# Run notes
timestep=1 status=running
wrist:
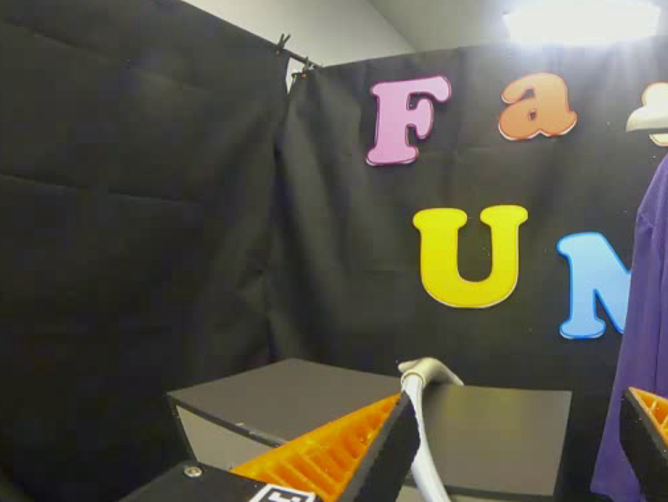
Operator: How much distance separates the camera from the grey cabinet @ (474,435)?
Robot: about 463 millimeters
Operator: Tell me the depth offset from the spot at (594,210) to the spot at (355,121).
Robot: about 365 millimeters
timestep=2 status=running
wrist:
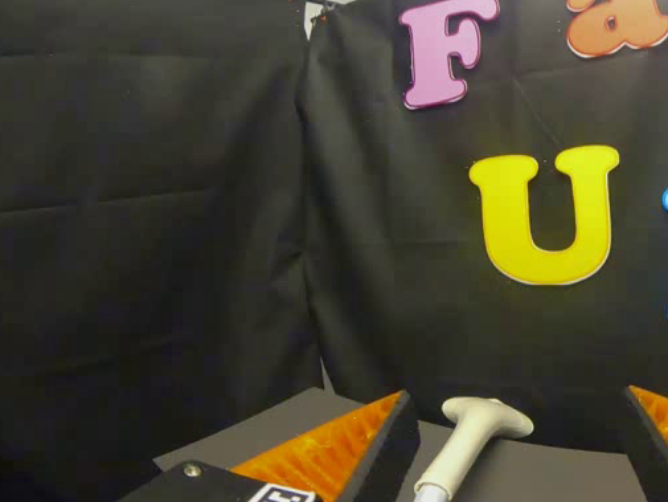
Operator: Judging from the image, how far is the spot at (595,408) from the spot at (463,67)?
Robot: about 876 millimeters
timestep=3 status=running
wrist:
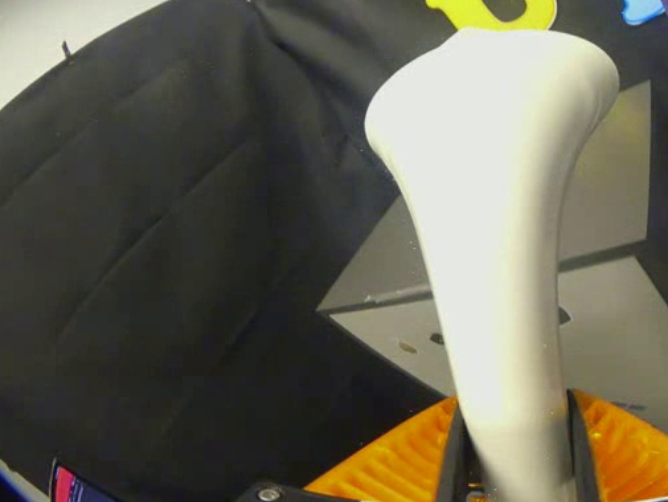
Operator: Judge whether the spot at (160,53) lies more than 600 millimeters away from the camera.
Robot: yes
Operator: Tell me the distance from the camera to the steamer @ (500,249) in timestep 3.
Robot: about 116 millimeters
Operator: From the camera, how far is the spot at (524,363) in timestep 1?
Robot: about 969 millimeters
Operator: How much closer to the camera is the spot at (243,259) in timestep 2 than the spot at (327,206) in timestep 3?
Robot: 211 millimeters
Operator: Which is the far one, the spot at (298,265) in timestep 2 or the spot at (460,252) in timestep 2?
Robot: the spot at (298,265) in timestep 2
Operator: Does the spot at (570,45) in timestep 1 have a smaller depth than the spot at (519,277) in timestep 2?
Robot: no
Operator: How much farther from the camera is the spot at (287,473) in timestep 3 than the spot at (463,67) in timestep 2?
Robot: 336 millimeters
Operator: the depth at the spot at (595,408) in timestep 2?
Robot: about 695 millimeters
